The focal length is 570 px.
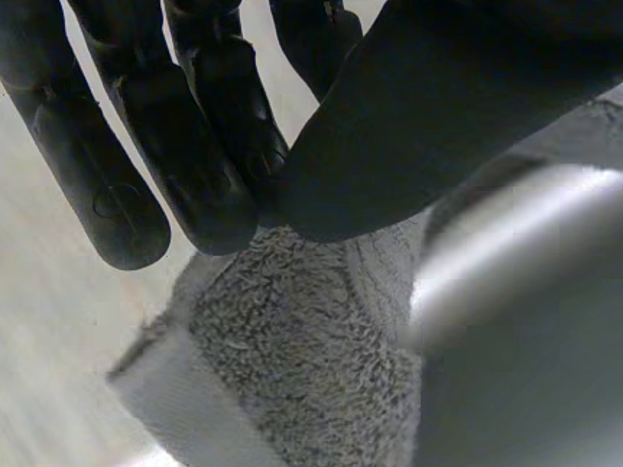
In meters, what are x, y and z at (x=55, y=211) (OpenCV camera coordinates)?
(-0.252, -0.021, 0.547)

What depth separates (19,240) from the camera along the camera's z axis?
0.538 meters

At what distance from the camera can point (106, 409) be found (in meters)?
0.560

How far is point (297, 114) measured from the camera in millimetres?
614

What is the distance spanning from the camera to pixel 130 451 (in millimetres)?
566

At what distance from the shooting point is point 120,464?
56.3 centimetres

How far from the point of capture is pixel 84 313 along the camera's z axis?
55.4 centimetres

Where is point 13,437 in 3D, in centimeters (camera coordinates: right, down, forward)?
(-29.4, 20.2, 53.5)

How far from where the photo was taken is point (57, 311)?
54.7 cm

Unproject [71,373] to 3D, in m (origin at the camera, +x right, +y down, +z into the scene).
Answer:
(-0.241, 0.141, 0.550)

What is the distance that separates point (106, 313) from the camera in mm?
559

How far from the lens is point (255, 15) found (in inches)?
23.67
